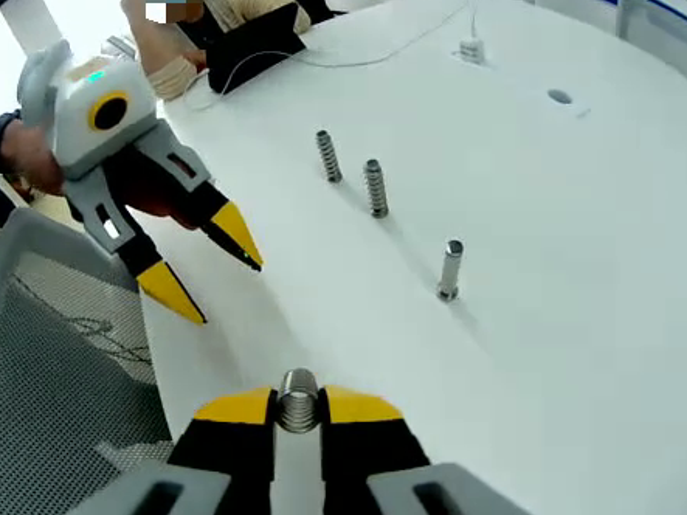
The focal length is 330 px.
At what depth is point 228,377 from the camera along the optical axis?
229 mm

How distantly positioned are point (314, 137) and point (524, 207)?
263 mm

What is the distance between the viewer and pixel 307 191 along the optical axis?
0.33m

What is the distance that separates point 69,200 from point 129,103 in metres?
0.08

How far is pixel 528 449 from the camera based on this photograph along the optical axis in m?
0.16

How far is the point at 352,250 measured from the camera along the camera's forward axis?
0.28 meters

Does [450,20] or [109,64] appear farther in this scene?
[450,20]

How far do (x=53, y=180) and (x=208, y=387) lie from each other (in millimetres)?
197

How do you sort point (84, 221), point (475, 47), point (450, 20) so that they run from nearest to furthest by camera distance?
point (84, 221)
point (475, 47)
point (450, 20)

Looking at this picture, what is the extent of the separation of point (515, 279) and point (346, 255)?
142mm

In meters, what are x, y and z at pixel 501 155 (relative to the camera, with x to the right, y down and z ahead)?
(0.173, -0.104, 0.310)

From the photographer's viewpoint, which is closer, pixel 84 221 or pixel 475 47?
pixel 84 221

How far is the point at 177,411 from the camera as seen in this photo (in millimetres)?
215

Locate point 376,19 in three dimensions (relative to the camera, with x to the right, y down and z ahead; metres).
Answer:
(0.105, -0.600, 0.669)

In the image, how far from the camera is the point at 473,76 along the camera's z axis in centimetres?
41.5

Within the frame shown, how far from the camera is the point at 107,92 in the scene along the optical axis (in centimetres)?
12.2

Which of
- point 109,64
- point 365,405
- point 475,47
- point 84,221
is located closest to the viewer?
point 365,405

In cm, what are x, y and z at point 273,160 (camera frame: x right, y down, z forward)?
(-8.4, -11.8, 37.9)

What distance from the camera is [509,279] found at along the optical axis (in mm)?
233

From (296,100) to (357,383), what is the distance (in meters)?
0.42

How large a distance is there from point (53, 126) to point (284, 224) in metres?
0.22

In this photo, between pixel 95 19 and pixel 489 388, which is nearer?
pixel 489 388

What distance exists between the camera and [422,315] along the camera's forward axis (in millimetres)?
233
